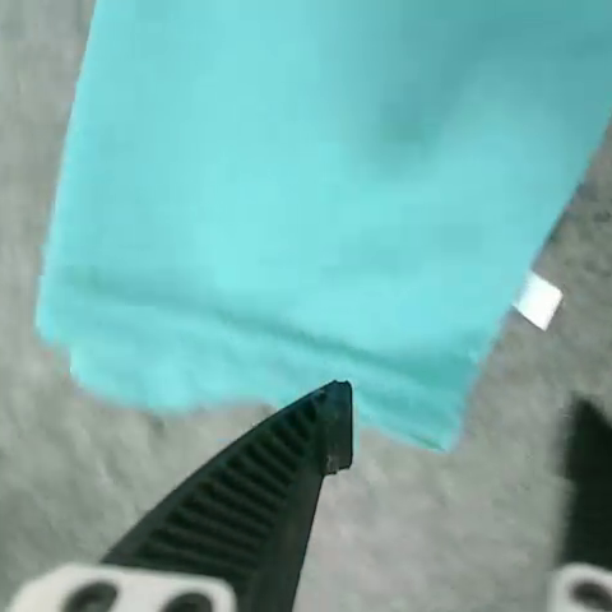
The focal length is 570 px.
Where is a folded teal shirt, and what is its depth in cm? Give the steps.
Pixel: (343, 191)
Opposite edges: (63, 159), (552, 225)
Size in pixels = sqrt((552 - 63)**2 + (225 - 159)**2) = 493 px
Actual size ~ 16.9 cm
Distance from the camera = focal length * actual size / size in pixels = 570 * 16.9 / 493 = 19.5 cm
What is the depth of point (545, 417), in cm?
22.3
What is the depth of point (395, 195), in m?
0.196
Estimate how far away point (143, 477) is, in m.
0.244
